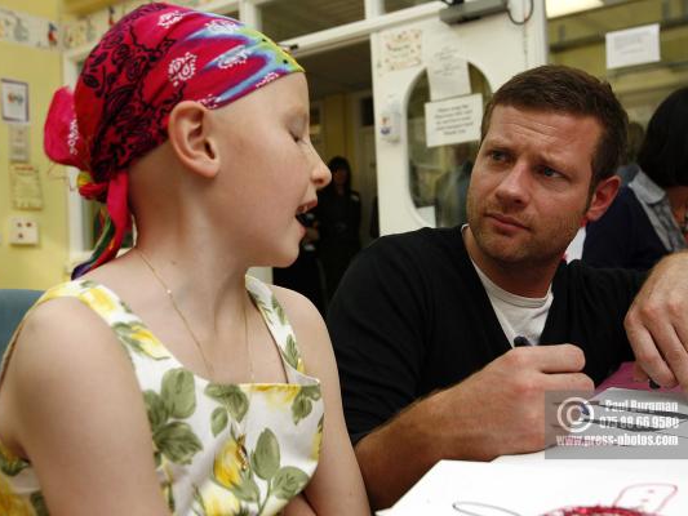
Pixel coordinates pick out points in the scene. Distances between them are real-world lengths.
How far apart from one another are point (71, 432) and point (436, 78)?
272 cm

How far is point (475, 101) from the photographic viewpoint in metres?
2.84

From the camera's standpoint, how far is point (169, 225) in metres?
0.61

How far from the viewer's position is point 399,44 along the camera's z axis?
10.1 ft

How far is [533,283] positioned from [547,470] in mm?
654

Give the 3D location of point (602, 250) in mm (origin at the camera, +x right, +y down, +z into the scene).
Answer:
(785, -22, 1922)

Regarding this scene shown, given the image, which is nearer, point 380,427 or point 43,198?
point 380,427

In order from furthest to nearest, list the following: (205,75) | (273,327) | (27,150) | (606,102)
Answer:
(27,150)
(606,102)
(273,327)
(205,75)

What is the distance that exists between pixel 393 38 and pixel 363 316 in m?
2.47

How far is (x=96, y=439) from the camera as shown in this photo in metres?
0.47

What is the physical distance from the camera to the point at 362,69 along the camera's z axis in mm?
6365

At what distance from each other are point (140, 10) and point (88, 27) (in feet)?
14.1

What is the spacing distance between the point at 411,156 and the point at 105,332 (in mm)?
2675

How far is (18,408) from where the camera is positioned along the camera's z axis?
0.49 metres

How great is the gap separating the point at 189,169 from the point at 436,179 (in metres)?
2.48

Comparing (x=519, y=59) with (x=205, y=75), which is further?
(x=519, y=59)

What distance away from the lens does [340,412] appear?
0.73m

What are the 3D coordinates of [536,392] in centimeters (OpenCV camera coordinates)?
(18, 13, 61)

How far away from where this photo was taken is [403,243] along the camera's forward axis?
1053 mm

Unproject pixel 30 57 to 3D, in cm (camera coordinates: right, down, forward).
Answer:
(-211, -135, 431)

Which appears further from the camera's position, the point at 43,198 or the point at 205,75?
the point at 43,198

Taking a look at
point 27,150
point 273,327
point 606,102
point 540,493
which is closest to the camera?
point 540,493

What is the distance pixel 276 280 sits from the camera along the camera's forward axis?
16.6 ft
